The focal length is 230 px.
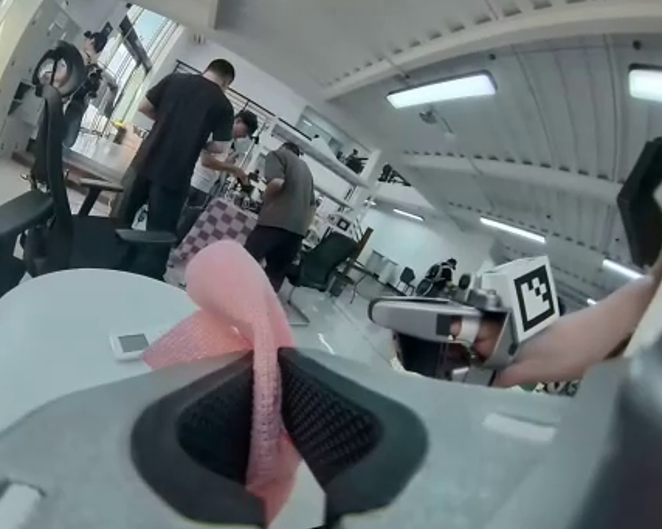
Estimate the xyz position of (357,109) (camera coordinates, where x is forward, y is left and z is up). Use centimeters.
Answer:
(323.3, -50.7, 237.2)

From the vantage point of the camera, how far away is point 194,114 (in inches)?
36.63

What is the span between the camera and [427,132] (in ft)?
10.01

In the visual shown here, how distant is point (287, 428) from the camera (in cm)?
10.2

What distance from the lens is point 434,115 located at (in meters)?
2.32

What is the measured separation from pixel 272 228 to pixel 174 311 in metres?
1.11

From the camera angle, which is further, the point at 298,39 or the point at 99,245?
the point at 298,39

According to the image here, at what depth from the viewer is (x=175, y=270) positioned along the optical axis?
1.76 m

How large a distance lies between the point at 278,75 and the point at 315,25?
3.778 feet

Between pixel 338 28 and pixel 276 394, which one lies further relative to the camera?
pixel 338 28

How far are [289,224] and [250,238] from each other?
0.970 feet

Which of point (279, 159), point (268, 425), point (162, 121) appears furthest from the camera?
point (279, 159)

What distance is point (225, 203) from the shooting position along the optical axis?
5.176 feet

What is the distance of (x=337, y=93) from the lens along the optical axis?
112.93 inches

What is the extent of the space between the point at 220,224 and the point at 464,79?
232.6 cm

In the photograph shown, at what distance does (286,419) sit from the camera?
10.2cm

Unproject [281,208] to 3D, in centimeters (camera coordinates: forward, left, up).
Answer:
(145.9, 31.4, 36.2)

